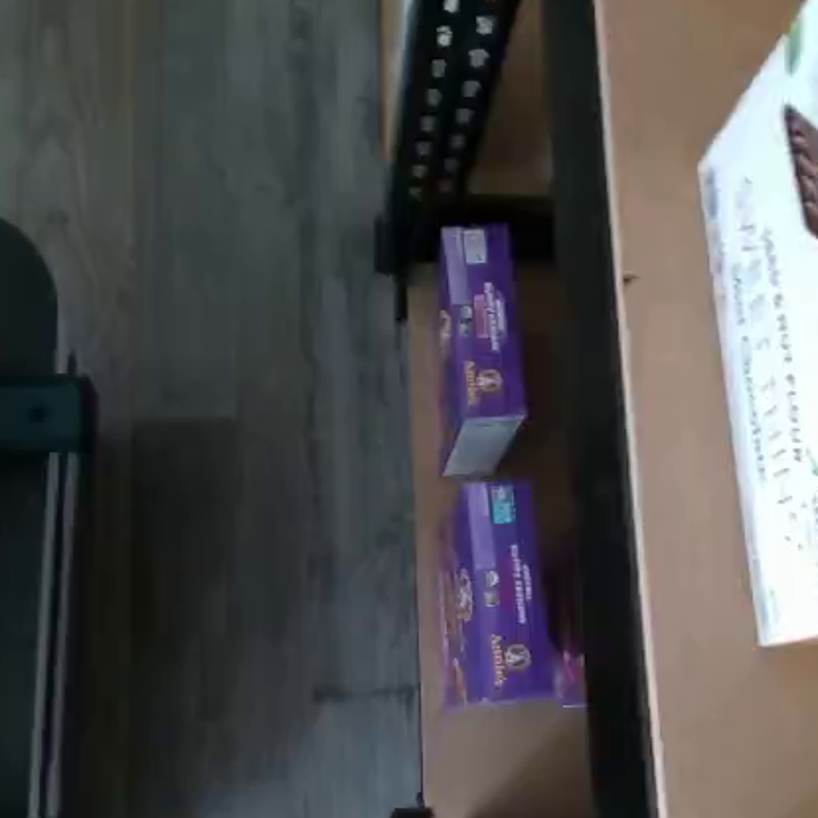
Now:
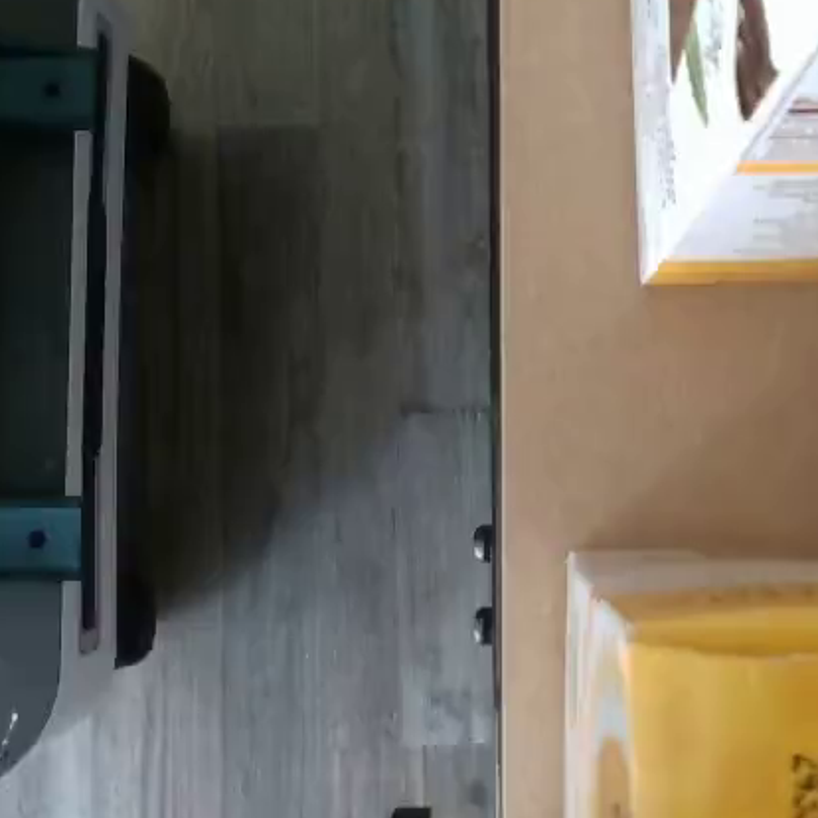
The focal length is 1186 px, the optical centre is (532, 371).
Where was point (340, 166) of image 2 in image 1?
[255, 457]
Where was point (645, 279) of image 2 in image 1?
[768, 641]
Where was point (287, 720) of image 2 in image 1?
out of view
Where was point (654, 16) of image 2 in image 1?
[812, 467]
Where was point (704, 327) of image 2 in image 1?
[813, 681]
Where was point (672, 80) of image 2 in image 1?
out of view
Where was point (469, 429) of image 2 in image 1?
[383, 715]
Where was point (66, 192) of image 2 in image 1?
[38, 509]
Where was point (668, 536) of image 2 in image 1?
out of view
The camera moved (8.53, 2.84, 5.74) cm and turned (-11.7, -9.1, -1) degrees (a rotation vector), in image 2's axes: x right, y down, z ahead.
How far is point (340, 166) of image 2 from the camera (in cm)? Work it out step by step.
Same point in image 1: (255, 457)
Lens distortion: small
With the camera's turn undone = (255, 457) rotated by (11.7, 9.1, 1) degrees = (448, 211)
Disparity in x = 448 - 340 = 108 px
Pixels from centre = 448 - 532 = -84 px
Depth = (focal length * move right - pixels from centre * move ahead) / disparity = (1186 * 8.53 - (-84) * 5.74) / 108 = (10116.58 - (-482.16)) / 108 = 10598.74 / 108 = 98.1 cm
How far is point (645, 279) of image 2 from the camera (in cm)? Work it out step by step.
Same point in image 1: (768, 641)
Lens distortion: small
With the camera's turn undone = (768, 641) rotated by (11.7, 9.1, 1) degrees = (961, 406)
Disparity in x = 961 - 645 = 316 px
Pixels from centre = 961 - 532 = 429 px
Depth = (focal length * move right - pixels from centre * move ahead) / disparity = (1186 * 8.53 - 429 * 5.74) / 316 = (10116.58 - 2462.46) / 316 = 7654.12 / 316 = 24.2 cm
